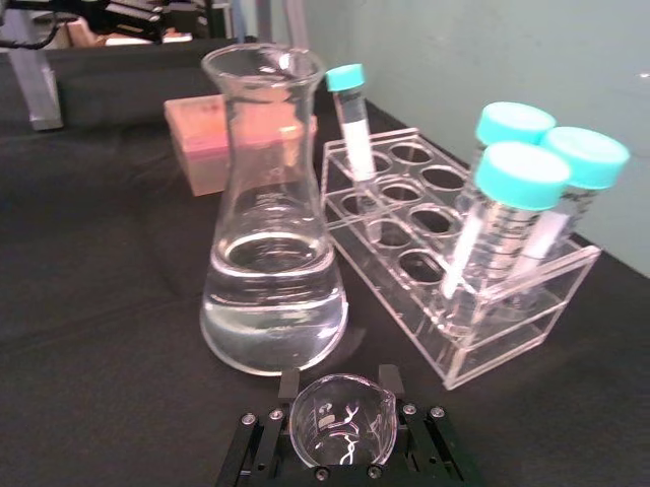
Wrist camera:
Looking through the camera, pixel (446, 133) is about 80.0 cm away.
Looking through the camera, pixel (226, 220) is about 19.0 cm away.
Looking through the camera, pixel (290, 430) is about 12.8 cm away.
Looking through the camera, pixel (225, 416) is about 19.7 cm away.
Looking through the camera, pixel (463, 25) is about 68.7 cm away.
